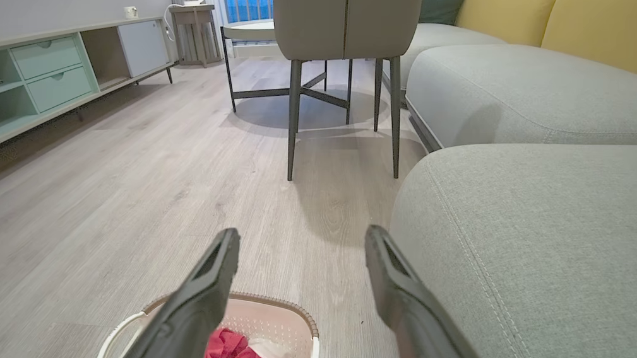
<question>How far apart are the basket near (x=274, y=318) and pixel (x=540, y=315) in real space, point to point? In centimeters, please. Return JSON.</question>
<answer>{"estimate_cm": 37.7}</answer>
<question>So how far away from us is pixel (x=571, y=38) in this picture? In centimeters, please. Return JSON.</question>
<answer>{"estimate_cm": 142.4}</answer>
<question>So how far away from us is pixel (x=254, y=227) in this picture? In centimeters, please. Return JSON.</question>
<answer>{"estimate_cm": 90.7}</answer>
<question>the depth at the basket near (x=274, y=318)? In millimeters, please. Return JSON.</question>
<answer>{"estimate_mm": 513}</answer>
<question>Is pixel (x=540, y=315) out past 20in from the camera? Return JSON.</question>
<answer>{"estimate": false}</answer>
